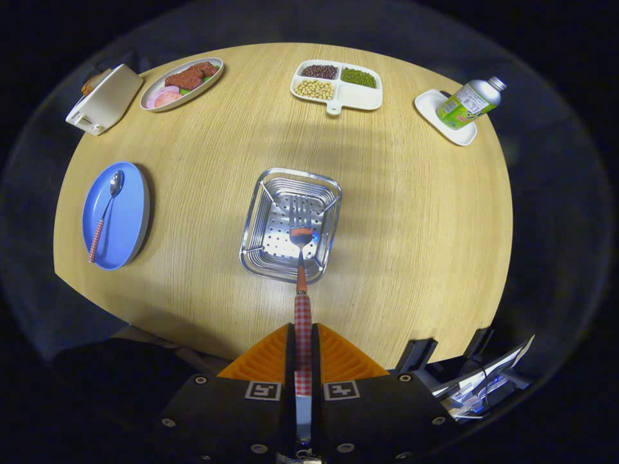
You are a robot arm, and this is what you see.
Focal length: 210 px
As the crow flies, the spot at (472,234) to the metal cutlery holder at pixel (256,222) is 0.338 meters.
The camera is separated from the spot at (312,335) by 0.118 meters.
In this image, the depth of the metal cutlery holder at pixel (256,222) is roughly 0.264 meters.
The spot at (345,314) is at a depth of 0.272 meters.
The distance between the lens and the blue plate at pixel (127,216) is 0.254 meters.
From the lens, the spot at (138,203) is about 0.254 meters away.
